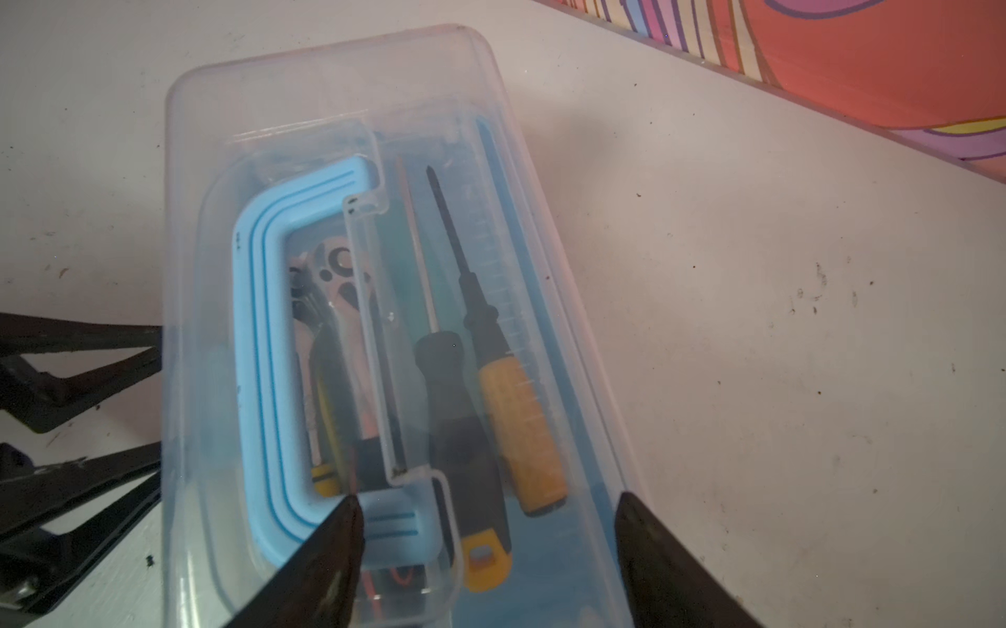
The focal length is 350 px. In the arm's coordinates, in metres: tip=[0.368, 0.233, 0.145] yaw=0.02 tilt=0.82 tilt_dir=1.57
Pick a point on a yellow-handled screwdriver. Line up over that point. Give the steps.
Yellow-handled screwdriver: pixel (528, 450)
Going straight down, the gripper lands at: (475, 478)
Gap right in the image: about 0.020 m
Gap up in the image: about 0.015 m
Image right, in the arm's axes = (cos(yaw), sin(yaw)) = (cos(0.02), sin(0.02)) = (1.000, 0.020)
Image up, in the arm's axes = (-sin(yaw), cos(yaw)) = (-0.020, 1.000)
Move = gap right * image right + gap up * image up = 0.020 * (1.000, 0.020) + 0.015 * (-0.020, 1.000) = (0.020, 0.015) m
New position = tip + move = (0.368, 0.233) + (0.020, 0.015) = (0.388, 0.248) m
Length of the move = sqrt(0.020^2 + 0.015^2) = 0.025 m
Lined up already (within 0.02 m)? 0.025 >= 0.02, so no
